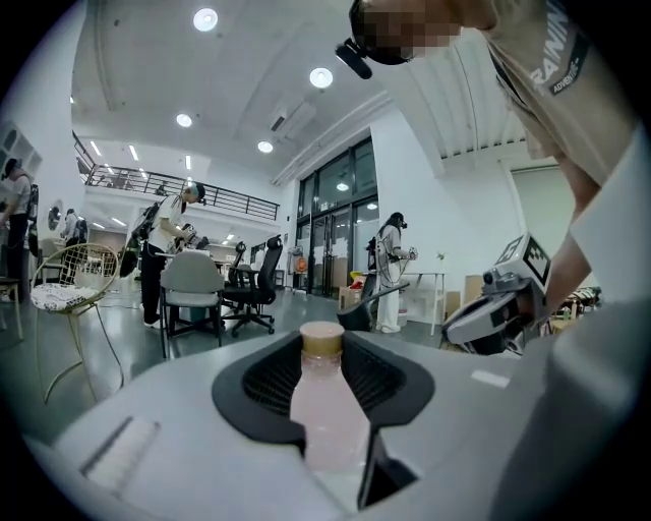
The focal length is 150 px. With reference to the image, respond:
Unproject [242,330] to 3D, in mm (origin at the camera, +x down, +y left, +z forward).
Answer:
(812, 918, 1524)

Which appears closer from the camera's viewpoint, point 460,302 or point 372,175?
point 460,302

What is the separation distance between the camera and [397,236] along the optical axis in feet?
5.59

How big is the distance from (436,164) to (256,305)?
3298mm

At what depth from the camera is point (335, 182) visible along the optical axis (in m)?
4.76

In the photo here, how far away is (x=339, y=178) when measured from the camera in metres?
4.63

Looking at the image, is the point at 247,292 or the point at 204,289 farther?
the point at 247,292

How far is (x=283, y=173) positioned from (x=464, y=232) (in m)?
6.33

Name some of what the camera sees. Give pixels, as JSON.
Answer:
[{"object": "pink bottle", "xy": [326, 407]}, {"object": "tan cap", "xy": [324, 339]}]

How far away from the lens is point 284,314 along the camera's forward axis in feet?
7.75

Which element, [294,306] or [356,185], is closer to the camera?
[294,306]

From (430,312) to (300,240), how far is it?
15.375ft

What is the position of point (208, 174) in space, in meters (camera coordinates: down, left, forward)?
(-3.218, 4.435, 4.621)

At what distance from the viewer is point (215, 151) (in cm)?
448.4

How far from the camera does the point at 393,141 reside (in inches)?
110.85

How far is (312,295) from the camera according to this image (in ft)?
15.26

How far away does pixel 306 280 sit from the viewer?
512.2 cm

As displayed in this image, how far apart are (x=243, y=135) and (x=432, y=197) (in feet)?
20.25
